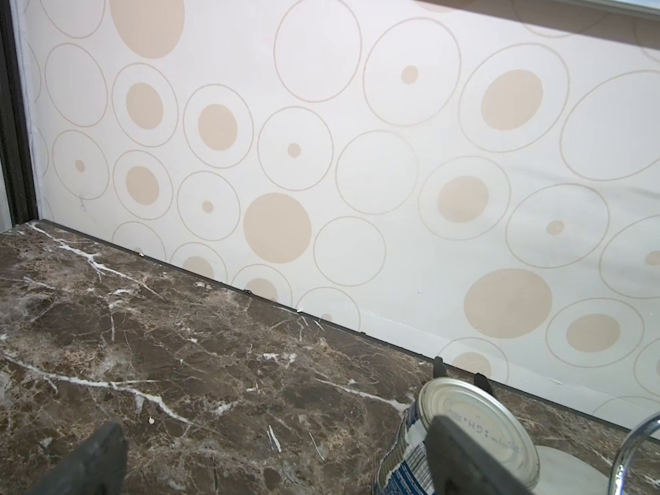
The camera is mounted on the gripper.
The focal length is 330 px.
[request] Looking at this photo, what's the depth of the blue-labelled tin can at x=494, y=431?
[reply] 27.4 centimeters
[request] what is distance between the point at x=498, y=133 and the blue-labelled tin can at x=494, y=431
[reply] 30.2 centimeters
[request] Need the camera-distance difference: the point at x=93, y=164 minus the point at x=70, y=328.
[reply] 13.8 centimeters
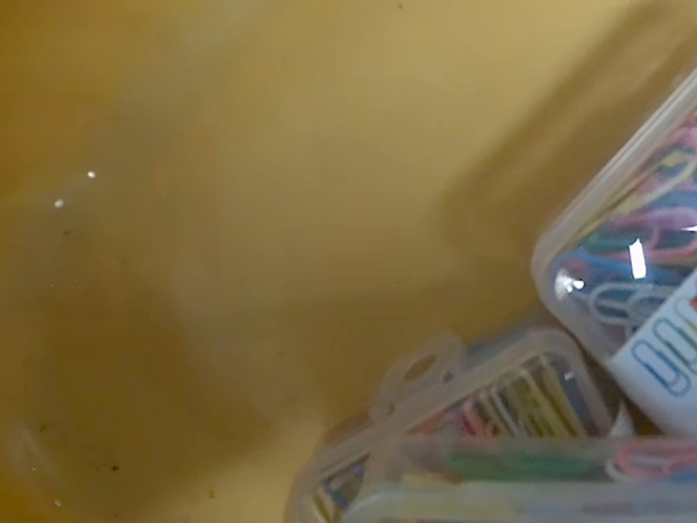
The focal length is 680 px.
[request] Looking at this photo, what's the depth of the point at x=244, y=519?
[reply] 14.4 centimeters
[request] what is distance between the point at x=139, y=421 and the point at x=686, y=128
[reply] 10.9 centimeters
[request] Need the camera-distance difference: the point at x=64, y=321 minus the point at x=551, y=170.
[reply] 2.4 centimeters
